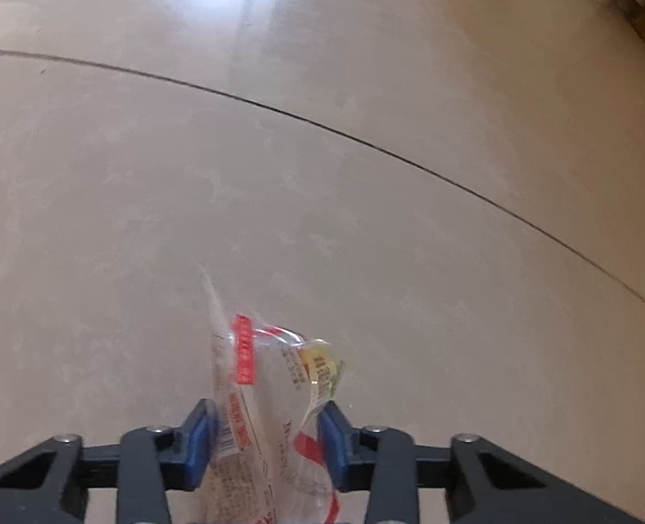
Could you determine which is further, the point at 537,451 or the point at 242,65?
the point at 242,65

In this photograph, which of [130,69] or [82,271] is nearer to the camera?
[82,271]

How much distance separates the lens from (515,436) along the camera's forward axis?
0.194 meters

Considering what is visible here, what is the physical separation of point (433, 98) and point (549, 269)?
0.455 ft

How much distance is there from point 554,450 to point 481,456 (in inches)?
6.59

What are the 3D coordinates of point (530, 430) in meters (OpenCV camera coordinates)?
(0.120, 0.089, 0.199)

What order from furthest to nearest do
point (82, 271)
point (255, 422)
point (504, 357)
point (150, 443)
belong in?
point (504, 357) > point (82, 271) > point (255, 422) > point (150, 443)

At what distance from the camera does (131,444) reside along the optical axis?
8.2cm

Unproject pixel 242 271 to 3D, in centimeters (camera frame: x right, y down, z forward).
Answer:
(-3.4, 0.4, 17.7)

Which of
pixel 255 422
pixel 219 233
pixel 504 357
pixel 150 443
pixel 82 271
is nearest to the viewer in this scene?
pixel 150 443

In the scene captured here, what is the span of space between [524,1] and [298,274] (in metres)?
0.568

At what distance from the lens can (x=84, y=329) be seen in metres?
0.145

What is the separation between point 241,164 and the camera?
19.7cm

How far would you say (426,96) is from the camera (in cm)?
26.8

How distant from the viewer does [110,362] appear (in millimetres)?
144

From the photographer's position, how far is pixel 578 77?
40.9 centimetres

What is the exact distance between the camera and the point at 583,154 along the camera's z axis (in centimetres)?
32.9

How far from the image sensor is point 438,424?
0.181 metres

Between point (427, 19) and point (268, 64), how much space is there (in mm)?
183

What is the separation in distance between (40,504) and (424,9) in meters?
0.417

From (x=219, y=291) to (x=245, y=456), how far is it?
7.4 centimetres

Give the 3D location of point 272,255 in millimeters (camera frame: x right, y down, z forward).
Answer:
(-22, -3, 185)

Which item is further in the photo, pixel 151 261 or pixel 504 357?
pixel 504 357
